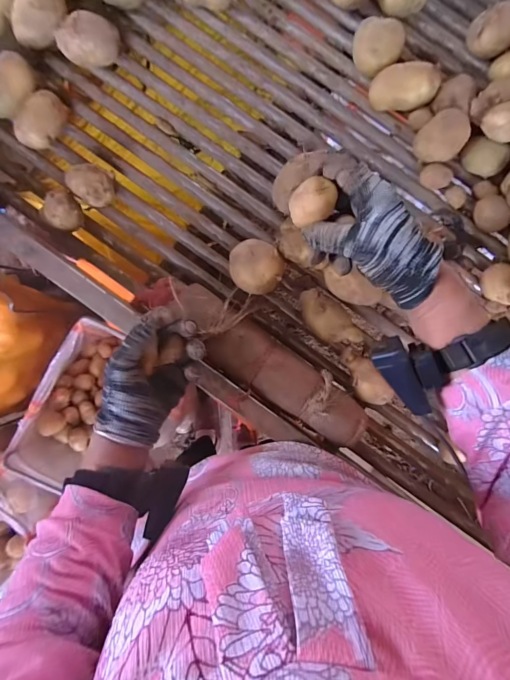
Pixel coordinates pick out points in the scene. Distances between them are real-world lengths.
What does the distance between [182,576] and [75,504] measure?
14.8 cm

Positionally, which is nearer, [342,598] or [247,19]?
[342,598]

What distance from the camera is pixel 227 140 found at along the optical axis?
47.8 cm

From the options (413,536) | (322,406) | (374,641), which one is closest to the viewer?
(374,641)

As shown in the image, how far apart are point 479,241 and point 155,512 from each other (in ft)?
1.752

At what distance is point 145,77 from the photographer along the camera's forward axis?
1.549ft

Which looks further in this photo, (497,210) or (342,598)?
(497,210)

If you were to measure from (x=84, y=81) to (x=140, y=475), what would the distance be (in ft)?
1.687

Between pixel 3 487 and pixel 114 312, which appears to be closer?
pixel 114 312

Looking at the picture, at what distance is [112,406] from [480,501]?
0.341 metres

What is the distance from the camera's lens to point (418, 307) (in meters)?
0.299

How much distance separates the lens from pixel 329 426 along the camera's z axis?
1.312ft

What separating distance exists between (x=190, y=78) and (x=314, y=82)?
0.568 feet

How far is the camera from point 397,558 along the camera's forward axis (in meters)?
0.181

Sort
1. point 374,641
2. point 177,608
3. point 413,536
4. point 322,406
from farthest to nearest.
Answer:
point 322,406 > point 413,536 > point 177,608 > point 374,641

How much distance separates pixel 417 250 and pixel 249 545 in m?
0.242

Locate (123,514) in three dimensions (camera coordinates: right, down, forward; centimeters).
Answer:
(-11.9, 15.8, 31.3)

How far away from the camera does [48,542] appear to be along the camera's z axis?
28.3cm

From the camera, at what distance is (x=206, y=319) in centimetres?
41.1

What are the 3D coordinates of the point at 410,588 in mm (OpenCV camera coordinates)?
(75, 119, 166)

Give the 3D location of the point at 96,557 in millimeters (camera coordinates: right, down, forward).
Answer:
(-130, 177, 282)

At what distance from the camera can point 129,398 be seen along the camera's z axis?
33.4 cm

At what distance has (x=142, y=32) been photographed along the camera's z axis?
0.473m
